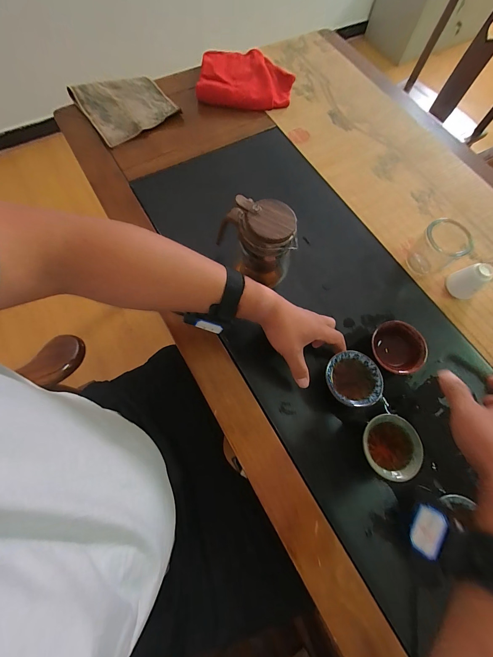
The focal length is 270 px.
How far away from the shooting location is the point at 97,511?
247 millimetres

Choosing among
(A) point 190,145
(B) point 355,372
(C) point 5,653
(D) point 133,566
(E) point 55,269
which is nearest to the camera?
(C) point 5,653

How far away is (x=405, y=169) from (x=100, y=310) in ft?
3.90

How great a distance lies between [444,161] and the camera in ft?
2.00

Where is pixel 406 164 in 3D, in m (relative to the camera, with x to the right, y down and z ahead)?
(0.356, -0.364, 0.605)

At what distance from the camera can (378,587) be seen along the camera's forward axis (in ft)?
1.15

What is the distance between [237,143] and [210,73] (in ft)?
0.71

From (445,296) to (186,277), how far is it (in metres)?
0.47

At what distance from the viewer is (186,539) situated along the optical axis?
1.582 ft

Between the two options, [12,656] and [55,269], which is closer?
[12,656]

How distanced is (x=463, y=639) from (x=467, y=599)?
23mm

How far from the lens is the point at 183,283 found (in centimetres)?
30.5

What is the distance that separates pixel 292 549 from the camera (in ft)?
1.17

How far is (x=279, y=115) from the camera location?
640 millimetres

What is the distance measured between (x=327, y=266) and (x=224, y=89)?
497mm

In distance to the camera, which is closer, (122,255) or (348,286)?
(122,255)

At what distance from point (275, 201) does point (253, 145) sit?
1.039ft

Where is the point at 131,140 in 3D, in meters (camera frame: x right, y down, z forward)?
(-0.253, -0.412, 0.598)

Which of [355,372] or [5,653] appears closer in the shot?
[5,653]

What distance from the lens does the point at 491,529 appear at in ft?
0.69

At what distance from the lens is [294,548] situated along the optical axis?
1.168 feet

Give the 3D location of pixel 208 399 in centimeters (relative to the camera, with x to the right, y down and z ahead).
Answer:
(-6.0, 11.1, 42.5)

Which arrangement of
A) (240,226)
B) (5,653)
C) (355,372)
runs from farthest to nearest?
(355,372), (240,226), (5,653)
